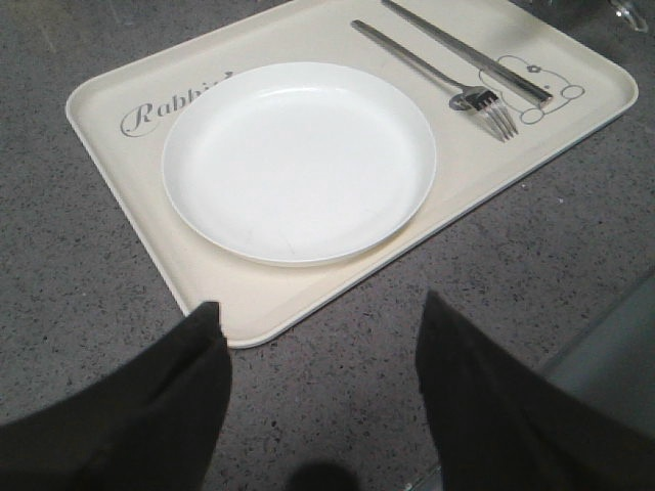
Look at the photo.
Of the pair the spot at pixel (600,426) and the spot at pixel (604,383), the one farther out is the spot at pixel (604,383).
Along the camera's viewing axis, the spot at pixel (492,110) is 383 mm out.
The 3D distance between the spot at pixel (309,38) and the spot at pixel (362,170) comes to 162 mm.
Measured from the camera, the spot at pixel (149,300) is 297 mm away.
The picture puts the spot at pixel (309,38) at a depth of 443 mm.
Along the camera's viewing axis, the spot at pixel (485,322) is 286 mm out.
